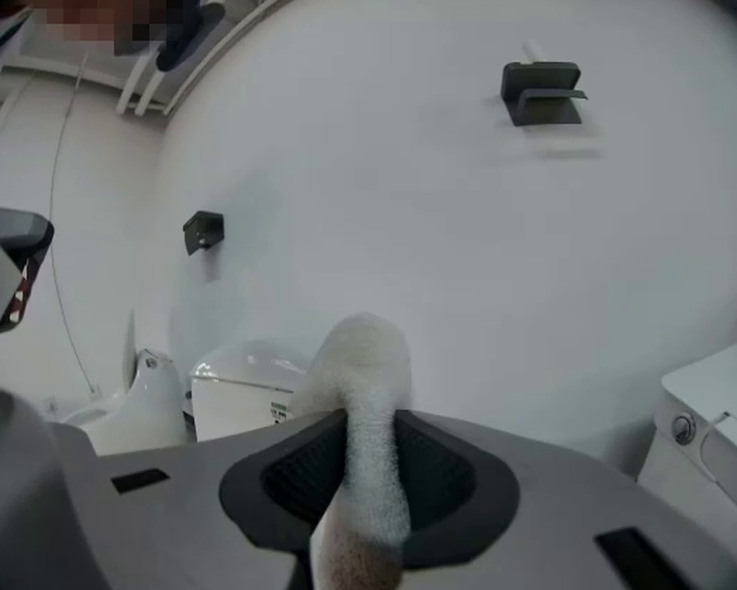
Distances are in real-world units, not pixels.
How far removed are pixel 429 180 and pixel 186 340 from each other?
1.462 metres

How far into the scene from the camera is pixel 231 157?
0.771m

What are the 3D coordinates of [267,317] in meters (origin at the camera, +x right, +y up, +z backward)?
(-0.354, -0.077, -0.696)

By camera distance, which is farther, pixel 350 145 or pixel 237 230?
pixel 237 230

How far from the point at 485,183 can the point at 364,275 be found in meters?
0.360

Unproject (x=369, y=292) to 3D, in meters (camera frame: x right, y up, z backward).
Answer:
(0.004, 0.007, -0.535)

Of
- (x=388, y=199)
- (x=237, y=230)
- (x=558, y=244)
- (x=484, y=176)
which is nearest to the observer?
(x=558, y=244)

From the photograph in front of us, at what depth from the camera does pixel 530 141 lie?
36.2 centimetres

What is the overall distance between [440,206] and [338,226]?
0.266 meters

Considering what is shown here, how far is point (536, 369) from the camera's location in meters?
0.384

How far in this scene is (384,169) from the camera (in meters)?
0.504

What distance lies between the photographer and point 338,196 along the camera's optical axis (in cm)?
55.8

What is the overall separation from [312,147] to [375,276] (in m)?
0.473

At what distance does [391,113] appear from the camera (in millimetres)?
487

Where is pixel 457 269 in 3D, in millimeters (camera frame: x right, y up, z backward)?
(197, 57, -451)

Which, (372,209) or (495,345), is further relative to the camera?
(372,209)

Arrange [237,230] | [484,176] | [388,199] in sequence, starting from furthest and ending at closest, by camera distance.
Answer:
[237,230] > [388,199] > [484,176]

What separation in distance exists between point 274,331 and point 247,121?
94.3cm

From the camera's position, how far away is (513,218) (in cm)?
39.7

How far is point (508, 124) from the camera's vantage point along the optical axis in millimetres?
377

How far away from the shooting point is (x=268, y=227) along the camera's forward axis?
675 mm

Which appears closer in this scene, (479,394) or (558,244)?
(558,244)

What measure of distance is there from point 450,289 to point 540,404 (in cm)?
34.6
